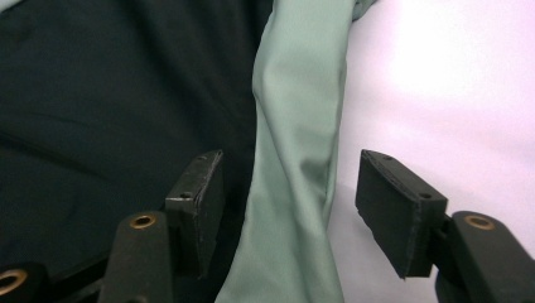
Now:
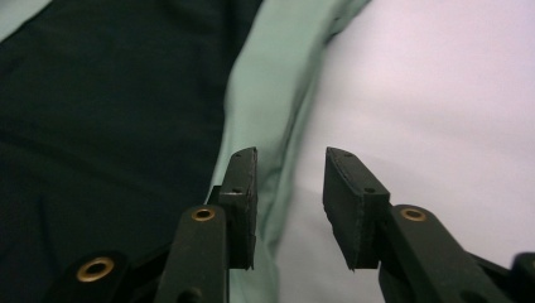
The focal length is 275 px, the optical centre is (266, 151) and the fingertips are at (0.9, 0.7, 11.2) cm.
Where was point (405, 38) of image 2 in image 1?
[429, 32]
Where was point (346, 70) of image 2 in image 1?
[369, 65]
